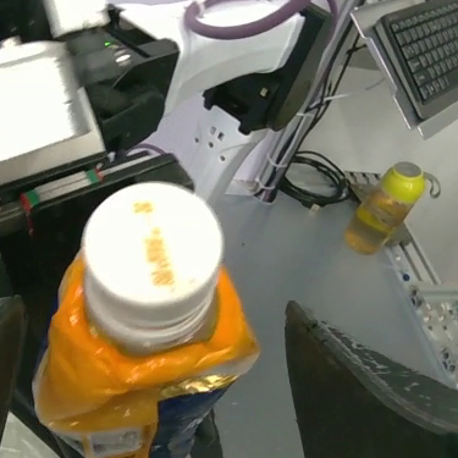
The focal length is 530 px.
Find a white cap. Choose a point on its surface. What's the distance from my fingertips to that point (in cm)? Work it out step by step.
Where the fingertips would meet: at (154, 312), depth: about 14.9 cm
White cap: at (153, 237), depth: about 11.0 cm
Ahead = object depth - fingertip depth = 11.0 - 14.9 = -3.9 cm
Right of the fingertips: about 0.1 cm
Down from the fingertips: about -2.0 cm
Straight-line distance = sqrt(ahead^2 + right^2 + down^2) = sqrt((-3.9)^2 + 0.1^2 + (-2.0)^2) = 4.4 cm
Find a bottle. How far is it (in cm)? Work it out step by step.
Pixel: (387, 204)
Opposite edges: (373, 190), (401, 221)
Span in the image = sqrt((401 - 373)^2 + (221 - 190)^2) = 42 px
Actual span: about 7.3 cm
Distance = focal length * actual span / span in the image = 530 * 7.3 / 42 = 92.1 cm
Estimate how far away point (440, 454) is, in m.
0.061
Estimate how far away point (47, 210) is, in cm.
18.6
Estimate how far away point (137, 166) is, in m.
0.200
